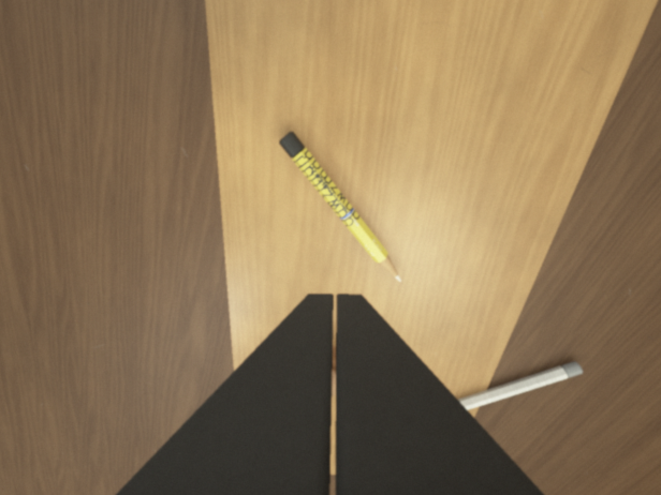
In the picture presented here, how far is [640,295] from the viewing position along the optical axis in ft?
0.697

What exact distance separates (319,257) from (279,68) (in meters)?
0.112

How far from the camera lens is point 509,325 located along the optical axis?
22.7 cm

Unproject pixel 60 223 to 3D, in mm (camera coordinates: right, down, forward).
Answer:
(-176, -16, 204)

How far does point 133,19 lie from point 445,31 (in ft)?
0.503

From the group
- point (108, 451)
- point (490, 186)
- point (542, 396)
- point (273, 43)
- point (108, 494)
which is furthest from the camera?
point (108, 494)

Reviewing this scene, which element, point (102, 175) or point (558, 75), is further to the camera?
point (102, 175)

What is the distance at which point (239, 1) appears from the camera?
14.8 centimetres

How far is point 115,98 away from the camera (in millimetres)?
169

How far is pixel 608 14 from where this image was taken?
0.144m

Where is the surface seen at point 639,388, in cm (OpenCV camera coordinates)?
(25.3, 11.5, 25.1)

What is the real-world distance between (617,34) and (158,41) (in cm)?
22.5

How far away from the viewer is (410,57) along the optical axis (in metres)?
0.155

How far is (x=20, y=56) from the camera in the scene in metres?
0.162

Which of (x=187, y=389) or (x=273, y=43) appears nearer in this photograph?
(x=273, y=43)

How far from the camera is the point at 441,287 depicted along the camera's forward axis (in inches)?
8.44

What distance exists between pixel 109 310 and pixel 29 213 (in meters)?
0.082

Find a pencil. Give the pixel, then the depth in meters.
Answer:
[336,200], 0.179 meters
